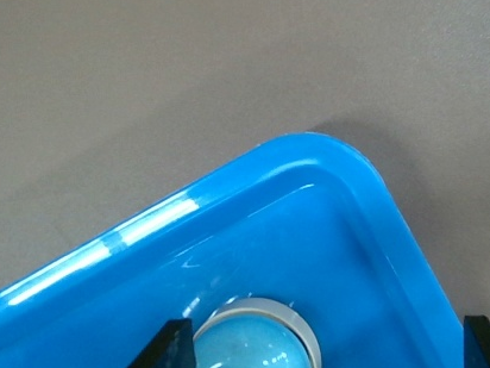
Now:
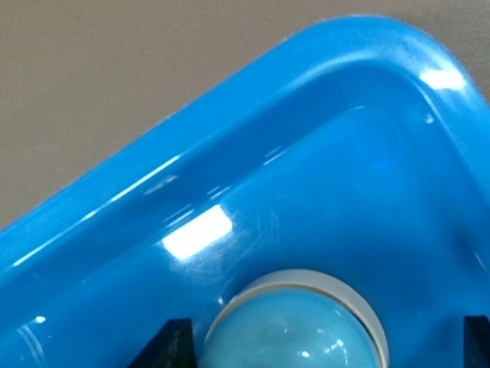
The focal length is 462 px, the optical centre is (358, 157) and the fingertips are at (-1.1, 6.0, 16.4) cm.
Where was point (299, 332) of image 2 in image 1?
[256, 346]
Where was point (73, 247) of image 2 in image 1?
[95, 276]
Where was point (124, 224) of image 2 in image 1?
[134, 260]
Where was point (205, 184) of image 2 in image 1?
[196, 234]
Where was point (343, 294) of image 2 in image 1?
[287, 317]
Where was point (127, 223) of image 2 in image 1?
[136, 259]
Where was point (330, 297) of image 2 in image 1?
[278, 321]
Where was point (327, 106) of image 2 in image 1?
[286, 186]
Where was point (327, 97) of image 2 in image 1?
[285, 182]
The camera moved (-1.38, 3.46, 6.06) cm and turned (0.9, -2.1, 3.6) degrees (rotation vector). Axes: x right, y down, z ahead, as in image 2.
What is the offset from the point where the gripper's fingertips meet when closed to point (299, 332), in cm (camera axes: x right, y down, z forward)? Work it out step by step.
Same point in image 1: (256, 346)
Lens distortion: small
Corrected for the turn = (256, 346) rotated by (-0.9, 2.1, -3.6) degrees = (285, 359)
Shift in y = 359 − 332 = 27 px
Pixels from centre = 359 − 157 = 202 px
Depth = (focal length × move down − pixels from centre × move ahead) ÷ shift = (462 × 3.46 − 202 × 6.06) ÷ 27 = (1598.52 − 1224.12) ÷ 27 = 374.4 ÷ 27 = 13.9 cm
Right of the camera = (x − centre x) × depth ÷ focal length = (299 − 358) × 13.9 ÷ 462 = -1.8 cm
Down from the camera = (y − centre y) × depth ÷ focal length = (332 − 157) × 13.9 ÷ 462 = 5.3 cm
Offset = (right, down, depth) − fingertips = (-1.8, 5.3, 13.9) − (-1.1, 6.0, 16.4) = (-0.7, -0.7, -2.5) cm
Between the fingers? yes
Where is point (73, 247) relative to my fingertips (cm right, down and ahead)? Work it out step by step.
Same point in image 1: (95, 276)
Lens distortion: small
Corrected for the turn = (95, 276) rotated by (-0.9, 2.1, -3.6) degrees = (124, 297)
Shift in x = 124 − 73 = 51 px
Pixels from centre = 124 − 358 = -234 px
Depth = (focal length × move right − pixels from centre × move ahead) ÷ shift = (462 × (-1.38) − (-234) × 6.06) ÷ 51 = (-637.56 − (-1418.04)) ÷ 51 = 780.48 ÷ 51 = 15.3 cm
Right of the camera ≈ -9.6 cm
Down from the camera ≈ 3.0 cm
Offset = (right, down, depth) − fingertips = (-9.6, 3.0, 15.3) − (-1.1, 6.0, 16.4) = (-8.5, -3.0, -1.1) cm
Between the fingers? no
